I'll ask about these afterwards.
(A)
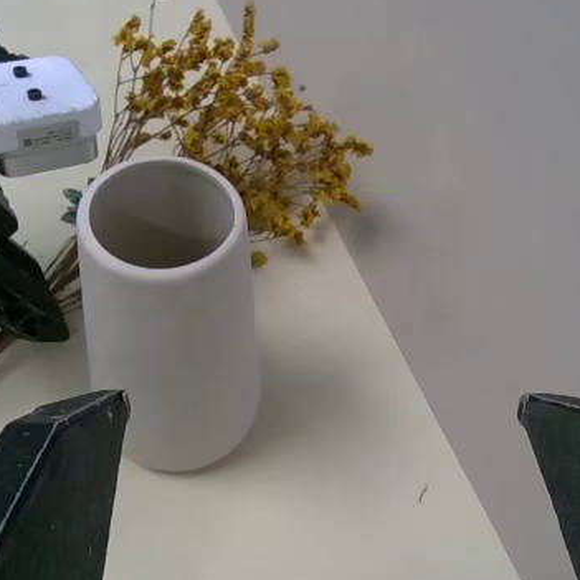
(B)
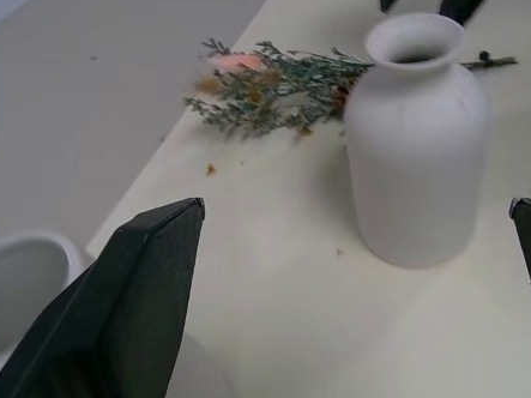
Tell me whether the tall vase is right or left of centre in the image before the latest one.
Left

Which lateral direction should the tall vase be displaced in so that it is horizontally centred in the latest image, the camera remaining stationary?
Left

